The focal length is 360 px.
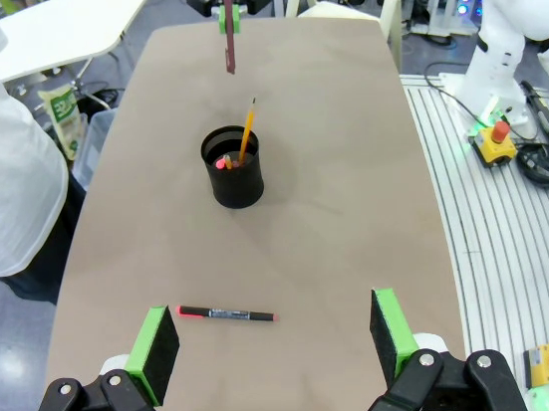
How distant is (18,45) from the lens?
98.2 cm

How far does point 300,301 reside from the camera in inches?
18.82

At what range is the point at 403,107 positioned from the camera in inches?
26.11

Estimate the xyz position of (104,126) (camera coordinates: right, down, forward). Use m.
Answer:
(-0.978, -0.454, 1.889)

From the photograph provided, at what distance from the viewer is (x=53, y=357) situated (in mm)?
438

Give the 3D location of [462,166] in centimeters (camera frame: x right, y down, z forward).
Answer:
(43.1, -8.9, 74.9)

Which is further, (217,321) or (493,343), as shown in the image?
(493,343)

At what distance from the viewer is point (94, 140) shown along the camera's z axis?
182.5 centimetres

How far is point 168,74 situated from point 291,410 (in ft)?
2.321

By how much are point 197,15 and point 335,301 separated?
2.822m

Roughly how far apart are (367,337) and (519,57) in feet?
2.307

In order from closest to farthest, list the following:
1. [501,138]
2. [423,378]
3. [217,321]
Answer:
[423,378] → [217,321] → [501,138]

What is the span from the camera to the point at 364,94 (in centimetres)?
68.9

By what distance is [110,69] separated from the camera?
2.339 metres

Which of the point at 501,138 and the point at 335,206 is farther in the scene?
the point at 501,138

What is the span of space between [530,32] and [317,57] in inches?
18.99

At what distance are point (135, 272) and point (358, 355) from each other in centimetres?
34.1

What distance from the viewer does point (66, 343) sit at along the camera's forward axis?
0.450 meters

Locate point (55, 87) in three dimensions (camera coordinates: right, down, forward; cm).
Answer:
(-165.2, -90.0, 227.8)

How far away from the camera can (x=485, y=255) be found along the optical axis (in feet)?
2.076

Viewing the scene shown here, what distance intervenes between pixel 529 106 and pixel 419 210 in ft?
2.167

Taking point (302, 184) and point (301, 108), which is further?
point (301, 108)

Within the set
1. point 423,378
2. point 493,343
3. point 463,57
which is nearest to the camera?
point 423,378
